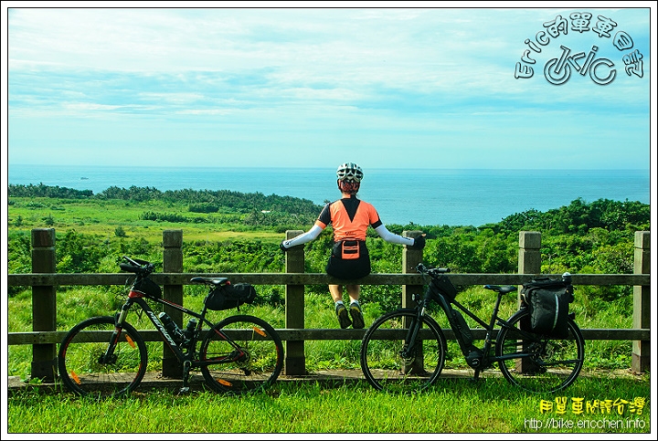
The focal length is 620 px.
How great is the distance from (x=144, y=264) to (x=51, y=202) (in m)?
14.2

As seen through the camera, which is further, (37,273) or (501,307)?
(501,307)

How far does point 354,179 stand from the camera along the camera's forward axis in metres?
6.63

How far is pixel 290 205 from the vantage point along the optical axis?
19469 millimetres

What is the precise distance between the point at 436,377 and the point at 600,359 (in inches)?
98.3

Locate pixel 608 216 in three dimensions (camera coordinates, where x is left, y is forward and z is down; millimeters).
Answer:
(-6361, 14133, -83)

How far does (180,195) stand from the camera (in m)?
21.4

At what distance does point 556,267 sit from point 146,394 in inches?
302

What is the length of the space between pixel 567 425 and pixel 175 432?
3490 mm

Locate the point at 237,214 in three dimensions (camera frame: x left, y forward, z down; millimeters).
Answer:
(2802, 18922, -195)

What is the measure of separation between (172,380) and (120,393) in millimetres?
586

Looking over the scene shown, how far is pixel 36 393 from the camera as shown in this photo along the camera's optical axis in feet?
20.6

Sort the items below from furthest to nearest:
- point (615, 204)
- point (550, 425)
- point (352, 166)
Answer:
1. point (615, 204)
2. point (352, 166)
3. point (550, 425)

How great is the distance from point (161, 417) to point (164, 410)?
154mm

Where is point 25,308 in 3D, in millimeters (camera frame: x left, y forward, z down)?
(4895, 9992, 1413)

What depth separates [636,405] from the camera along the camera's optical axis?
235 inches

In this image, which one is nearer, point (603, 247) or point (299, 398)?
point (299, 398)

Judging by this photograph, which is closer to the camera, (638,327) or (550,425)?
(550,425)

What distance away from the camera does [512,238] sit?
1316 cm

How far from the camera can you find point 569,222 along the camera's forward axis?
14.3 meters

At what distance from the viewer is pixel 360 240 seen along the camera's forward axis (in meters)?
6.54

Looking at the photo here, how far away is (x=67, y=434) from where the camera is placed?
529 cm

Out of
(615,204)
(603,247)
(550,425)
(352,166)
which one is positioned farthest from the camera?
(615,204)
